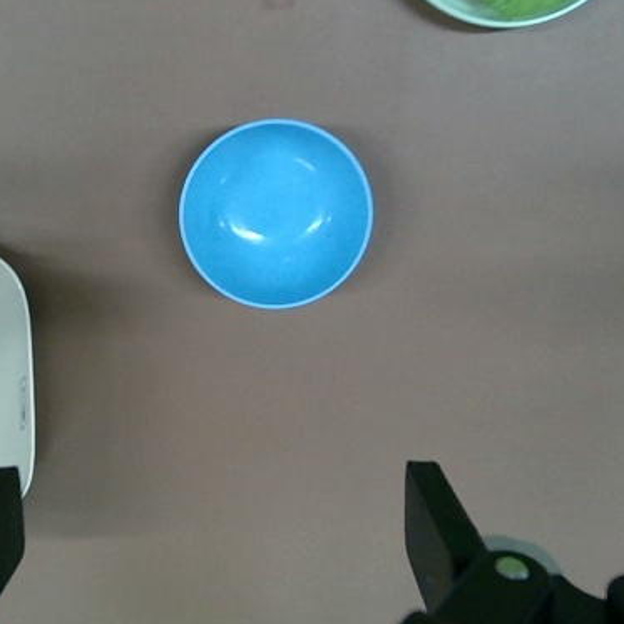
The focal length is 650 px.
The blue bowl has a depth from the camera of 0.492 metres.
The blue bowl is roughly 0.135 metres across.
